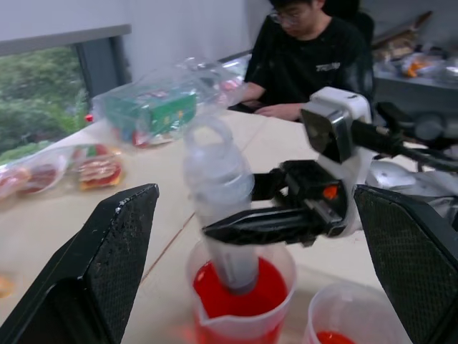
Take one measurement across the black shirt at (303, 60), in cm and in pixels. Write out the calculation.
Physical size ≈ 44.7 cm
Opposite edges: (252, 60), (371, 60)
Apparent size = 371 - 252 = 119 px
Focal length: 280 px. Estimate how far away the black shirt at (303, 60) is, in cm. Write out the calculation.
Depth = focal length * physical size / apparent size = 280 * 44.7 / 119 = 105.2 cm
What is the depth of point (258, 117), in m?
0.739
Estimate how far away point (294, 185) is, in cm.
21.4
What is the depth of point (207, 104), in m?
0.709
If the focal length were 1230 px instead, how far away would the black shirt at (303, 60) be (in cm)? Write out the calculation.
Depth = focal length * physical size / apparent size = 1230 * 44.7 / 119 = 462.0 cm
